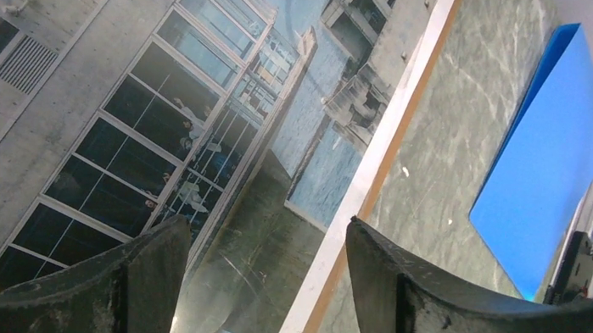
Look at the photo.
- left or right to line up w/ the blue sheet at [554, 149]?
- Right
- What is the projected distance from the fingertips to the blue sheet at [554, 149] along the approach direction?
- About 164 millimeters
